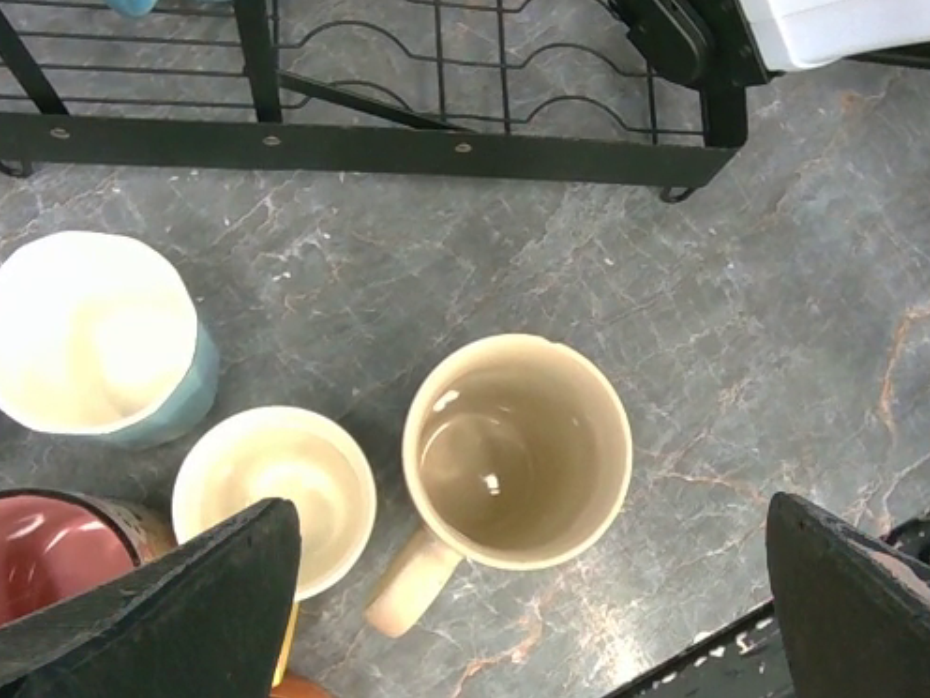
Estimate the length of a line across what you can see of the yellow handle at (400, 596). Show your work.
True size ~ 4.3 cm
Edge pixels: (378, 627), (441, 543)
Size in pixels = sqrt((441 - 378)**2 + (627 - 543)**2) = 105 px
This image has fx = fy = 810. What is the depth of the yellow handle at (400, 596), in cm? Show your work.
Depth = focal length * true size / size in pixels = 810 * 4.3 / 105 = 33.2 cm
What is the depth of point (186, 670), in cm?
10.2
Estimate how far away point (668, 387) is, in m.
0.487
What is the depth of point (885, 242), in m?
0.536
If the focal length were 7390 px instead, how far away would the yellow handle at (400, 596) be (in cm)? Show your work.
Depth = focal length * true size / size in pixels = 7390 * 4.3 / 105 = 302.6 cm
